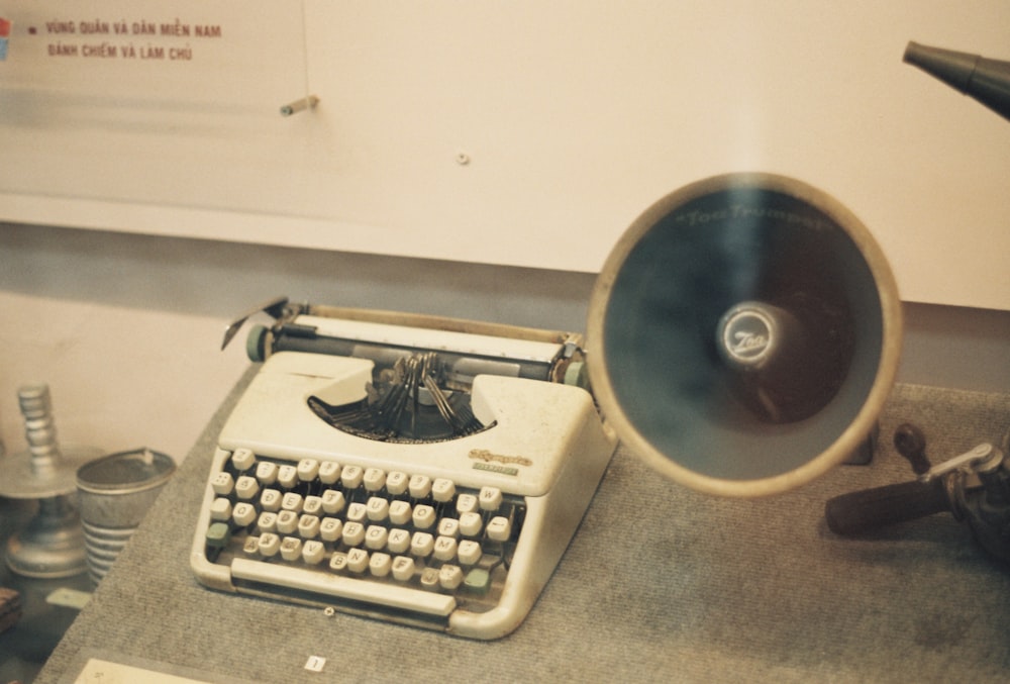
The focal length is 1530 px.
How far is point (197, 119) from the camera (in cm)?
149.8
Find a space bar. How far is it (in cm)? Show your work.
Position in the image: (344, 586)
Edge pixels: (231, 566), (453, 608)
Size in the image = √((453 − 231)² + (608 − 566)²) = 226 px
True size ≈ 17.8 cm
Distance from the camera = focal length × true size ÷ size in the image = 1530 × 17.8 ÷ 226 = 120.5 cm
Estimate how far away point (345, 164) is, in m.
1.450
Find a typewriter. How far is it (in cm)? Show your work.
Position in the image: (400, 468)
Edge pixels: (206, 486), (615, 444)
Size in the image = √((615 − 206)² + (486 − 444)²) = 411 px
True size ≈ 33.7 cm
Distance from the camera = focal length × true size ÷ size in the image = 1530 × 33.7 ÷ 411 = 125.5 cm
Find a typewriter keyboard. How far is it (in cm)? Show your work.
Position in the image: (360, 533)
Edge pixels: (211, 512), (511, 555)
Size in the image = √((511 − 211)² + (555 − 512)²) = 303 px
True size ≈ 24.2 cm
Distance from the camera = focal length × true size ÷ size in the image = 1530 × 24.2 ÷ 303 = 122.2 cm
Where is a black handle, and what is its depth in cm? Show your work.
Position in the image: (885, 506)
Edge pixels: (825, 518), (945, 494)
Size in the image = √((945 − 825)² + (518 − 494)²) = 122 px
True size ≈ 9.6 cm
Distance from the camera = focal length × true size ÷ size in the image = 1530 × 9.6 ÷ 122 = 120.4 cm
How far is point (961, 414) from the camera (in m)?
1.303
